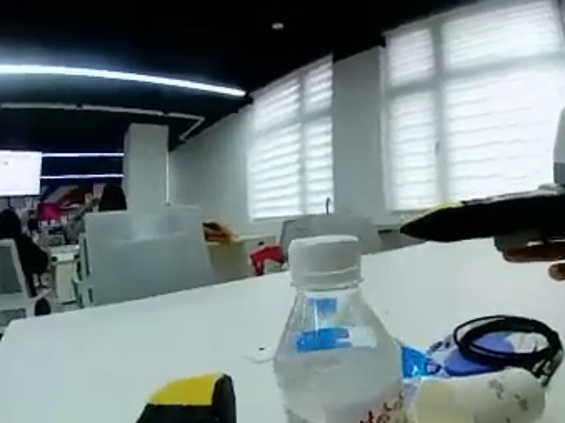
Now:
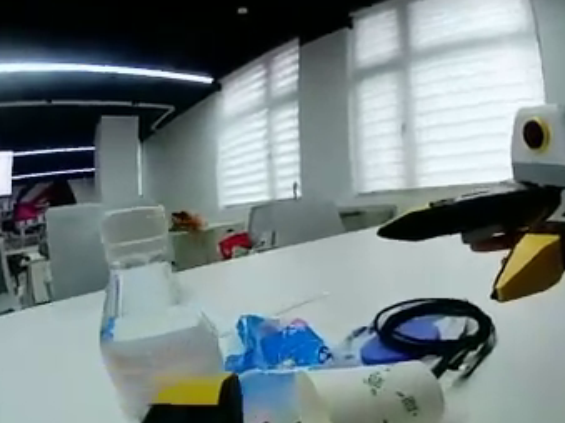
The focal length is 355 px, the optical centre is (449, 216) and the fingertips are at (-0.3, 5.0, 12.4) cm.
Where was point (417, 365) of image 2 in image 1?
[520, 373]
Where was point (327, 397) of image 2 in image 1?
[462, 400]
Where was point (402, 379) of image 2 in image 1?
[515, 384]
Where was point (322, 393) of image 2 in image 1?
[457, 397]
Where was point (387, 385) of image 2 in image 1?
[508, 389]
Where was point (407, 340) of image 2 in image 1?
[486, 353]
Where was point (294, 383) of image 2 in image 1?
[416, 391]
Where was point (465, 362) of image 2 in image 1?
[544, 372]
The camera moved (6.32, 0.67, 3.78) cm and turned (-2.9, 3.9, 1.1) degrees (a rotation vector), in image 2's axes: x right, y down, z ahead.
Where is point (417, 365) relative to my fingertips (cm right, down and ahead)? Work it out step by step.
In image 1: (520, 373)
Lens distortion: too large to triangulate
Estimated depth: about 22.3 cm
Right of the camera: about -2.2 cm
Down from the camera: about 10.0 cm
Offset = (right, down, depth) - fingertips = (-2.2, 10.0, 22.3) - (-0.3, 5.0, 12.4) = (-1.9, 5.0, 9.9) cm
If I closed now, would that point be between the fingertips? no
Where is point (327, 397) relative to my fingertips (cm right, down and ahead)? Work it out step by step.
In image 1: (462, 400)
Lens distortion: too large to triangulate
Estimated depth: about 16.5 cm
Right of the camera: about -6.6 cm
Down from the camera: about 9.7 cm
Offset = (right, down, depth) - fingertips = (-6.6, 9.7, 16.5) - (-0.3, 5.0, 12.4) = (-6.3, 4.7, 4.1) cm
If I closed now, would that point be between the fingertips? no
